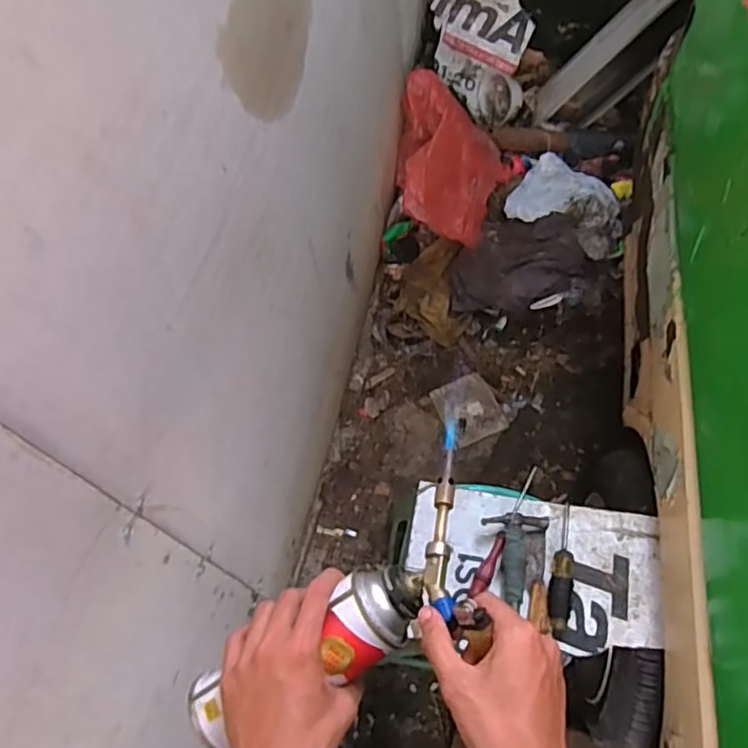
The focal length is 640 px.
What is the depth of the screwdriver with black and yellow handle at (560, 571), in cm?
95.4
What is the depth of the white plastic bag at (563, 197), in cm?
163.9
